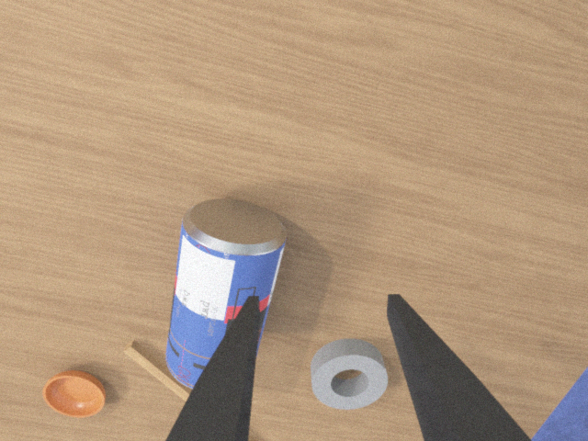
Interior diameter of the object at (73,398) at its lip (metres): 0.046
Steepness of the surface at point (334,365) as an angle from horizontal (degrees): 0
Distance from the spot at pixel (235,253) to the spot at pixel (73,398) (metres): 0.254
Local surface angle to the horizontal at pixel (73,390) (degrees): 0
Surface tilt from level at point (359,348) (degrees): 90
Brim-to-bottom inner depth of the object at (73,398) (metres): 0.010
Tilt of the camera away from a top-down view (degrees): 27
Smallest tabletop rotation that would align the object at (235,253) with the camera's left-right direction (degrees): 77
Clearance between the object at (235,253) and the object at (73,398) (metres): 0.092
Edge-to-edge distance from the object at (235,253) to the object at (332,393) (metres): 0.056
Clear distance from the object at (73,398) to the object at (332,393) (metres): 0.177
